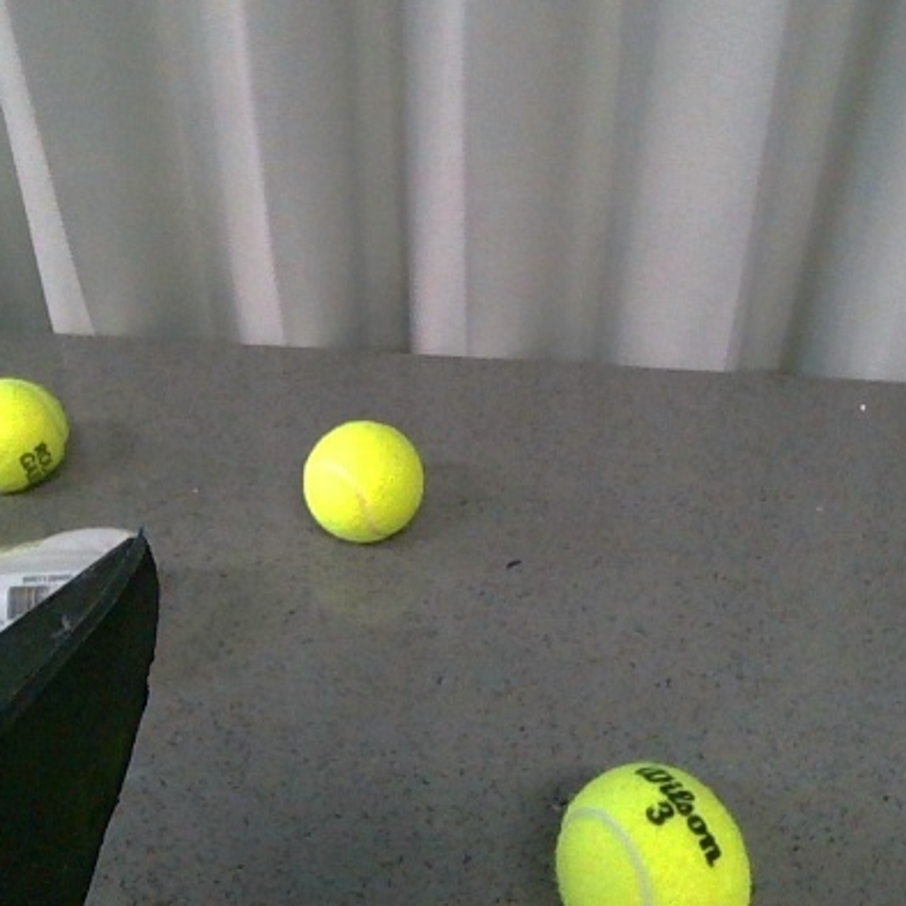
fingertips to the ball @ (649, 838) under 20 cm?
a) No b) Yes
a) No
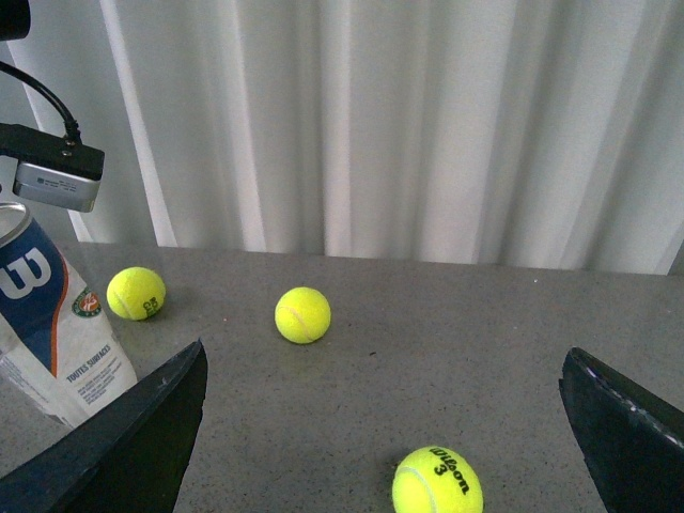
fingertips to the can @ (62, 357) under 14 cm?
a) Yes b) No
b) No
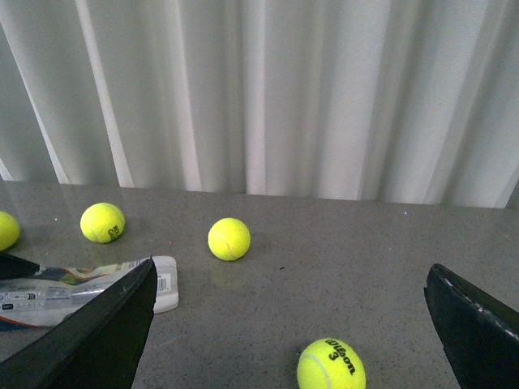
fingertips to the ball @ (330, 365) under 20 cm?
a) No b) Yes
a) No
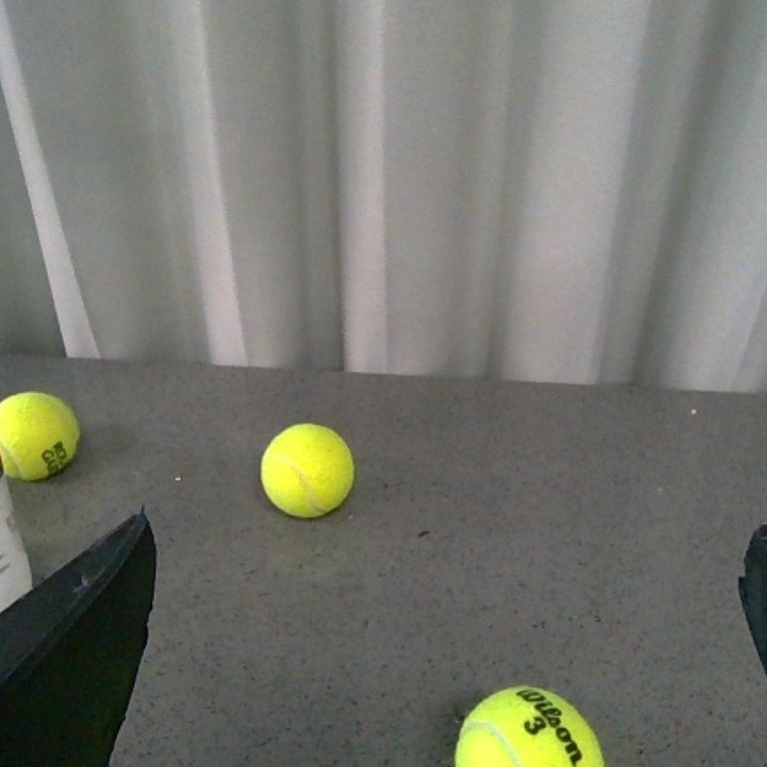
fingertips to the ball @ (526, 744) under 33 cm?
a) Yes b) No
a) Yes
